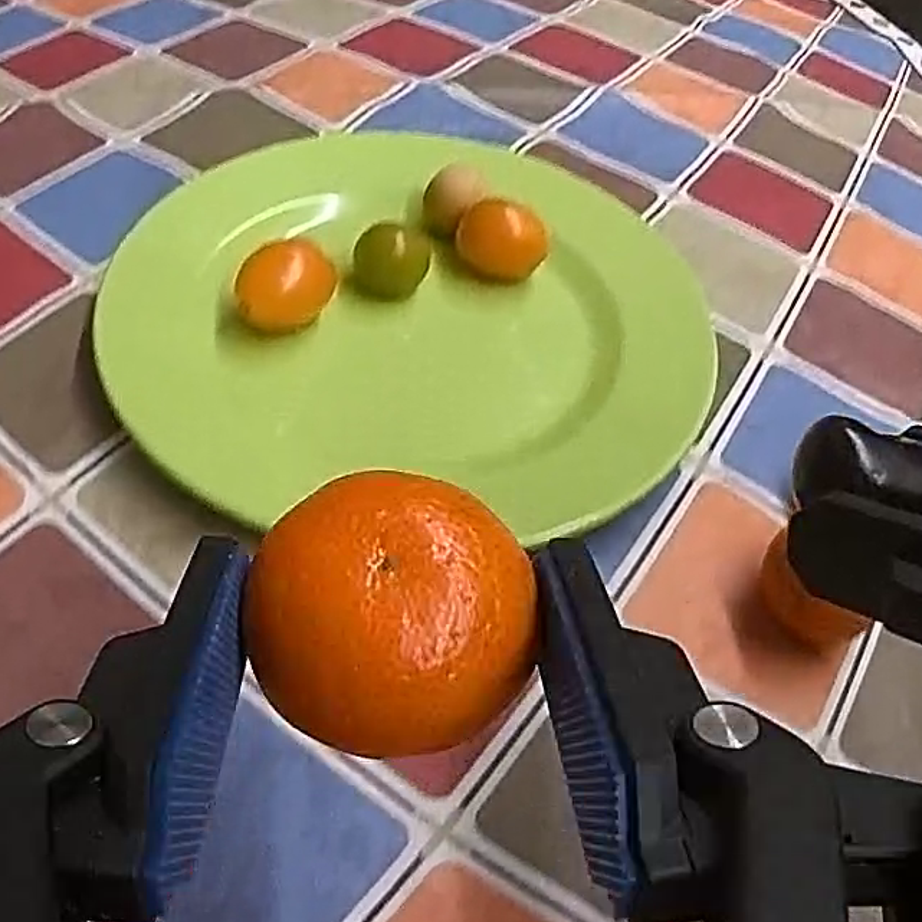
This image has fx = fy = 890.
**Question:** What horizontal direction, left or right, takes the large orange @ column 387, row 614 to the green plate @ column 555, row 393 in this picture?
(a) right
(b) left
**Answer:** a

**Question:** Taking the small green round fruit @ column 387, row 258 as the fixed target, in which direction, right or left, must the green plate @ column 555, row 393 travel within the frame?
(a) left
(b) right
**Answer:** a

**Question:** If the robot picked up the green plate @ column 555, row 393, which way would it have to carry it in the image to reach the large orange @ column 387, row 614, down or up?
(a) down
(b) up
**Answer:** a

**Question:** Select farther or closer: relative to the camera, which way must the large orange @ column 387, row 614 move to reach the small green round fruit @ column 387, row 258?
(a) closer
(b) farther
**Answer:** b

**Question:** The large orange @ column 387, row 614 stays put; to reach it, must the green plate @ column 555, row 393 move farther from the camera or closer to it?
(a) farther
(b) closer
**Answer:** b

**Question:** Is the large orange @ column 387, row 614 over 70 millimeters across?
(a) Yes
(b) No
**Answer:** b

